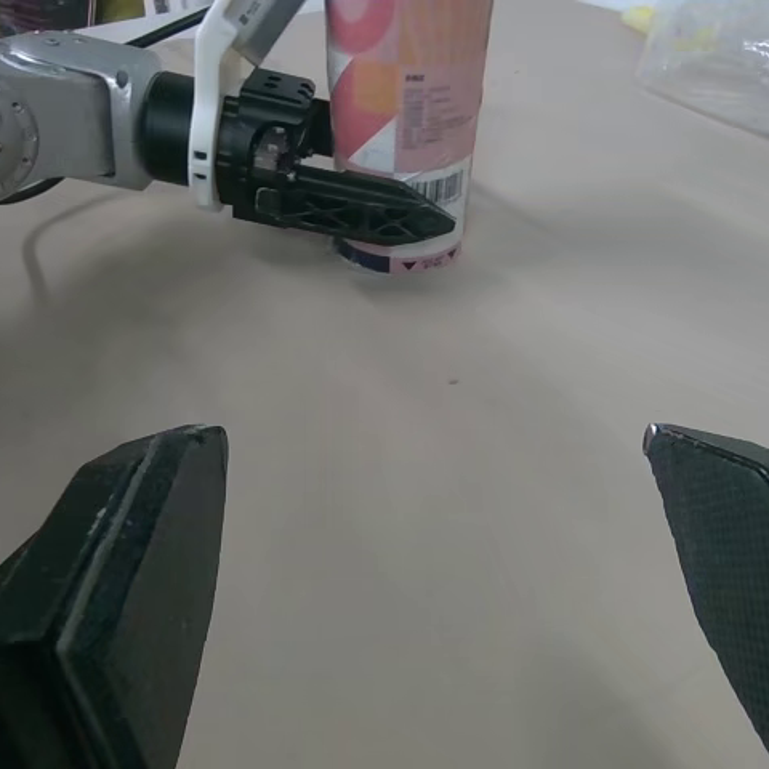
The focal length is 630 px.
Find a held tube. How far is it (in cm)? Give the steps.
Position in the image: (406, 112)
Endpoints: (334, 136), (475, 136)
Size in pixels = 475 - 334 = 141 px
Real size ~ 6.0 cm
Depth = focal length * real size / size in pixels = 630 * 6.0 / 141 = 26.8 cm
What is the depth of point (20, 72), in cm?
24.2
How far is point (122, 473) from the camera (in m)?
0.07
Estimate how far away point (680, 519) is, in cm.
9.2
